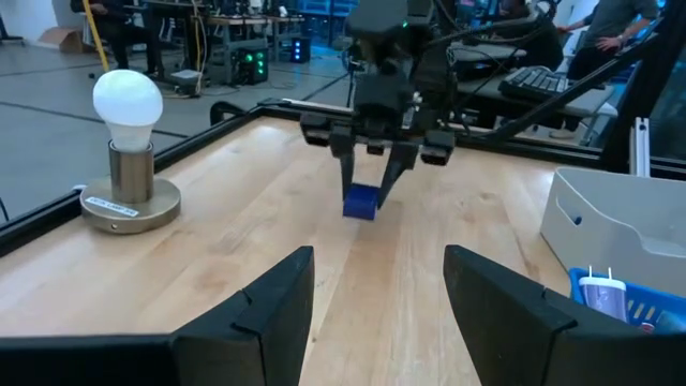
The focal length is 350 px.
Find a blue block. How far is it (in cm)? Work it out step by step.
Position in the image: (360, 202)
Edges: (345, 199), (376, 204)
Apparent size = √((376 - 345)² + (204 - 199)²) = 31 px
Physical size ≈ 3.3 cm
Distance from the camera = focal length · physical size / apparent size = 350 · 3.3 / 31 = 37.3 cm
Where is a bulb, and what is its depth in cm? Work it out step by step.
Position in the image: (127, 95)
Edges: (105, 122), (160, 94)
Apparent size = √((160 - 105)² + (122 - 94)²) = 62 px
Physical size ≈ 5.6 cm
Distance from the camera = focal length · physical size / apparent size = 350 · 5.6 / 62 = 31.6 cm
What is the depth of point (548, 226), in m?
0.42
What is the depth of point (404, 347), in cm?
27.2
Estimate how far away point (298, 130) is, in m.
0.73
